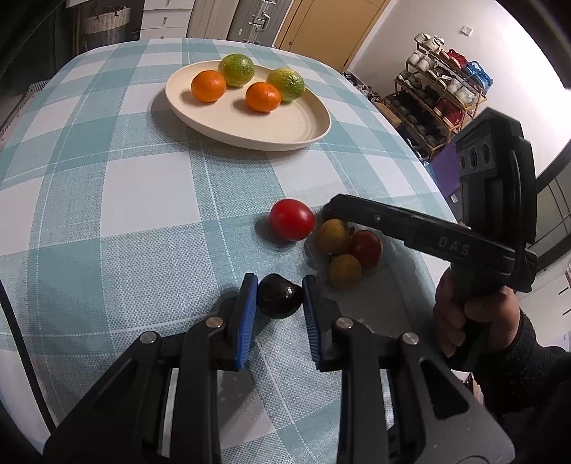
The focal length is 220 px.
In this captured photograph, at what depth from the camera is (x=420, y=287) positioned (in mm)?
218

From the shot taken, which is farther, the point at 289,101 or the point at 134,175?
the point at 289,101

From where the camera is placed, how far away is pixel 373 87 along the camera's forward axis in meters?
2.116

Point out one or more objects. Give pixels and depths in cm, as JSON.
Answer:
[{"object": "shoe rack", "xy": [441, 102], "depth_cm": 120.7}, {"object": "red tomato", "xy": [292, 224], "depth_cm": 16.3}, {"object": "cream oval plate", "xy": [286, 143], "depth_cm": 20.0}, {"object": "small black tomato", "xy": [278, 299], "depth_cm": 11.9}]

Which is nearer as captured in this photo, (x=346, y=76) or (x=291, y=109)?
(x=291, y=109)

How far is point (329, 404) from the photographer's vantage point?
0.399 ft

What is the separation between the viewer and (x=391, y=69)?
1808 millimetres

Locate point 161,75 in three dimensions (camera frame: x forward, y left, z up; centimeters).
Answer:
(24.7, 18.7, 23.2)

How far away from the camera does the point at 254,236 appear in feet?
0.568

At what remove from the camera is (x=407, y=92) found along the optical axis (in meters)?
1.535

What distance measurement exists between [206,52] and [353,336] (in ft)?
1.704

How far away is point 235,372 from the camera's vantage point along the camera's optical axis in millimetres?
116

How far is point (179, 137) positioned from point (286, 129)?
0.131 m

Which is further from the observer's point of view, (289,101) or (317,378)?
(289,101)

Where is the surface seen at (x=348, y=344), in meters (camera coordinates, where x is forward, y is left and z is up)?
(0.066, -0.024, -0.043)

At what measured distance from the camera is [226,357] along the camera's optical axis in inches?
2.51

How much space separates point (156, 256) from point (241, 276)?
0.063 m

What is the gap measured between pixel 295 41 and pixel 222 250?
2.674 meters
